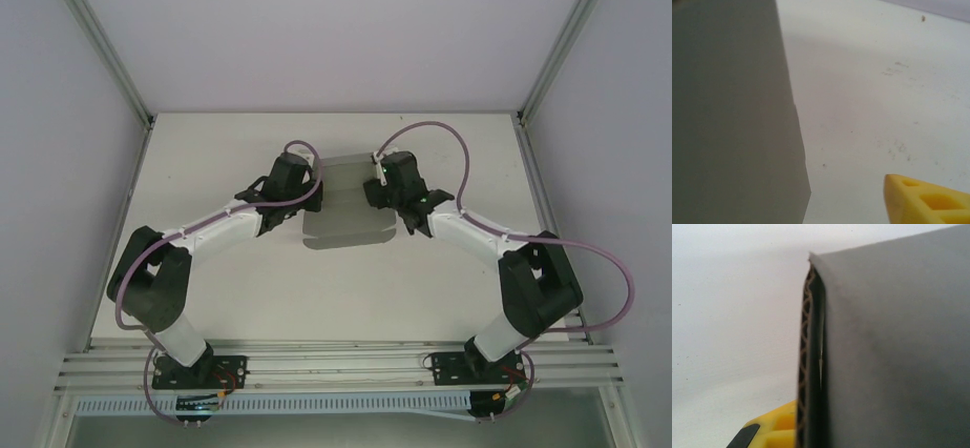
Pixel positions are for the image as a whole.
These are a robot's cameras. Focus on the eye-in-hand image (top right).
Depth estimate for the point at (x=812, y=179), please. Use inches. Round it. 9 in
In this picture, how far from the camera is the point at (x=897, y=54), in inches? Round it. 12 in
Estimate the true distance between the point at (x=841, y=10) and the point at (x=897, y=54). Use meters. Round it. 0.13 m
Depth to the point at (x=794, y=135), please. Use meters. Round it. 0.24 m
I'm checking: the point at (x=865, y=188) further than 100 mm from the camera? Yes
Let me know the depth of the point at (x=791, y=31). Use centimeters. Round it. 31 cm
